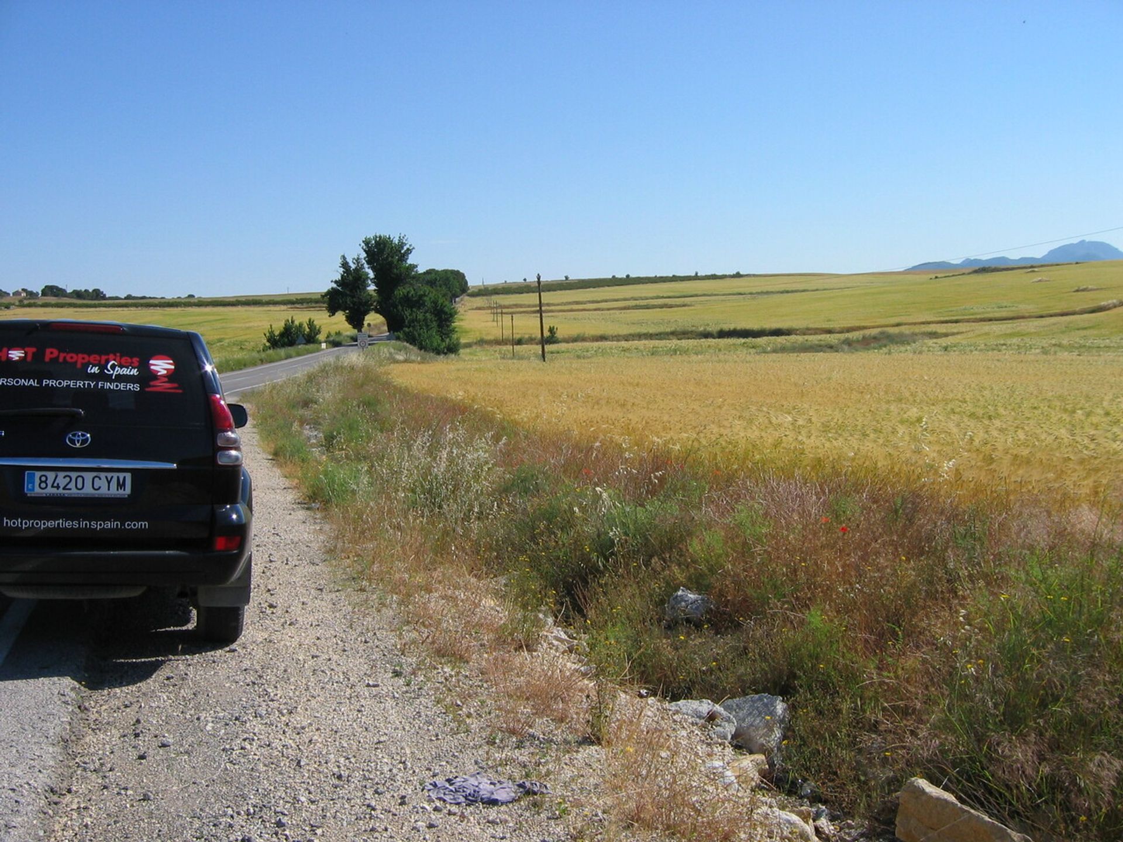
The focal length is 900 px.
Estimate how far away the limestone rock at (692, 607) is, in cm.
653.1
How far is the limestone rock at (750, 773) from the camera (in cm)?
459.4
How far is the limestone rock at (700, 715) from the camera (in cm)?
516.4
